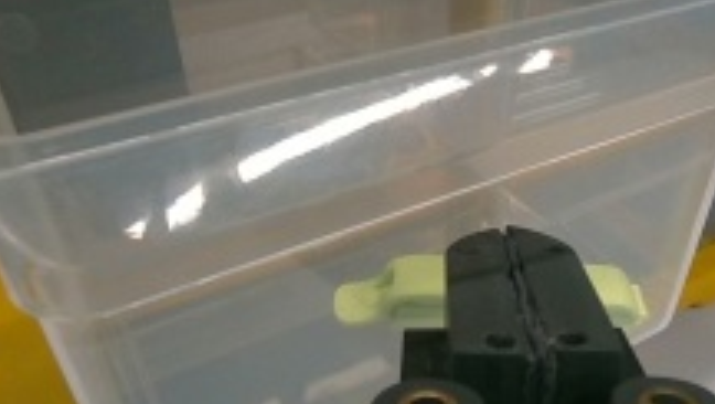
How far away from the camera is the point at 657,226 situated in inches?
6.64

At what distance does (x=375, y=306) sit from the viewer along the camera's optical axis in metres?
0.128

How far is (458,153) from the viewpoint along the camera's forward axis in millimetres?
91

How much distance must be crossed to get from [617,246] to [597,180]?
0.085 feet

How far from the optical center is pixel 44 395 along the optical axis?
170 mm

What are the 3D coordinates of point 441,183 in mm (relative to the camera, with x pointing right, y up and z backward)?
(11, 2, -92)

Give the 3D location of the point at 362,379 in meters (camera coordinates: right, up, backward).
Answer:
(0.001, -0.038, -0.151)

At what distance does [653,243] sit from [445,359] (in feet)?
0.333

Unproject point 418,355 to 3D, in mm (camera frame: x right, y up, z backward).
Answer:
(8, -20, -93)

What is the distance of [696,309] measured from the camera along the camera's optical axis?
1.058ft

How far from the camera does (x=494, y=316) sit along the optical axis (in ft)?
0.291

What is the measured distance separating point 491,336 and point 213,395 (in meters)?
0.060

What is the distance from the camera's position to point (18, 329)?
160 millimetres

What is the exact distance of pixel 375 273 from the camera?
13.2cm

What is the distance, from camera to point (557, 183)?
5.64 inches
